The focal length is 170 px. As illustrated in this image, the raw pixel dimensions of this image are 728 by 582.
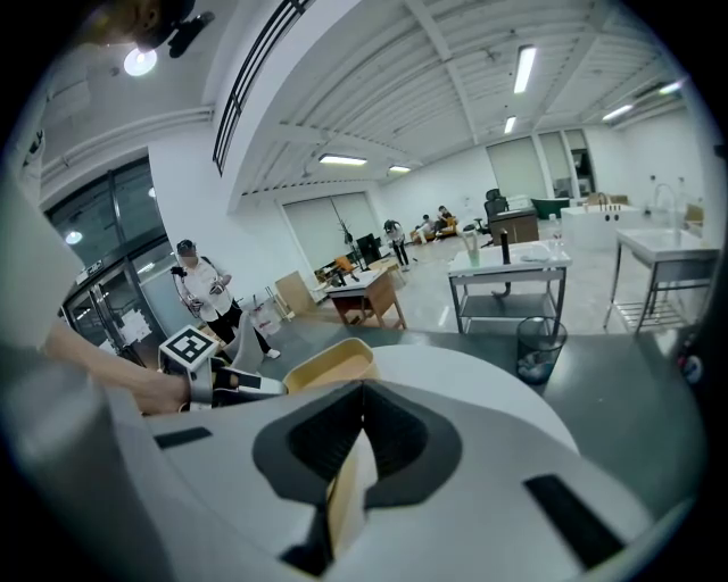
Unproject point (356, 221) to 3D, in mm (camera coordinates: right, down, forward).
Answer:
(-295, -2335, 5190)

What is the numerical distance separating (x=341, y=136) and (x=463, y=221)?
3.968 metres

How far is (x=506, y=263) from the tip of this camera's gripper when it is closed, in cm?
106.2

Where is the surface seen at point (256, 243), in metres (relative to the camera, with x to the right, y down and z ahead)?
(-2.238, -1.040, 3.092)

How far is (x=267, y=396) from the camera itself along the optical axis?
0.684 ft

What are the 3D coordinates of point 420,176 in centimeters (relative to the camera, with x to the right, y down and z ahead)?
(164.1, -356.1, 445.9)

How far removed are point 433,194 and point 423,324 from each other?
447.6 centimetres

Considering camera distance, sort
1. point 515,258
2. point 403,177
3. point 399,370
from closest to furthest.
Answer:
point 399,370
point 515,258
point 403,177

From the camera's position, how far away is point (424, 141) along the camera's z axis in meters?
3.279

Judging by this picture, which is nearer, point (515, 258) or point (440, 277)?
point (515, 258)

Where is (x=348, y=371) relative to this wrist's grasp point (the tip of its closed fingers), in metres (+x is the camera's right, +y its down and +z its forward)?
(-0.026, 0.094, 0.206)

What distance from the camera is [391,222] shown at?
3.472 metres

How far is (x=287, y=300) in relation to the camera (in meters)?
3.487

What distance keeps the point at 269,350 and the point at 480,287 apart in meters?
2.925

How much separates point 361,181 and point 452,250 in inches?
146.60

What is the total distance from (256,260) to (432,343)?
11.395 feet

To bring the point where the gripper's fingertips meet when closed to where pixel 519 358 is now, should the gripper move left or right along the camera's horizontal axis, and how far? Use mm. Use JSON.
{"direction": "right", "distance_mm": 790}

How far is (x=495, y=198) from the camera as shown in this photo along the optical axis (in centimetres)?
242.9

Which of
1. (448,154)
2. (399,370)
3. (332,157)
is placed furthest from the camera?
(448,154)

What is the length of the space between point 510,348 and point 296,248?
4074 millimetres

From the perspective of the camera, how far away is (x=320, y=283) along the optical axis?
4.146 meters

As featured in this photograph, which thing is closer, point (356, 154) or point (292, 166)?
point (292, 166)

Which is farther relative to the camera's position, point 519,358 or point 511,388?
point 519,358

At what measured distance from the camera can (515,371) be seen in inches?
28.04

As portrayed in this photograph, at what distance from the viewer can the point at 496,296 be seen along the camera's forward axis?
3.677ft

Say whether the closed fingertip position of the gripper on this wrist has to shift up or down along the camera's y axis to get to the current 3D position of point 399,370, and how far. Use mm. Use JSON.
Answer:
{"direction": "down", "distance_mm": 79}

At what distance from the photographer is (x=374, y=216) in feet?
18.130
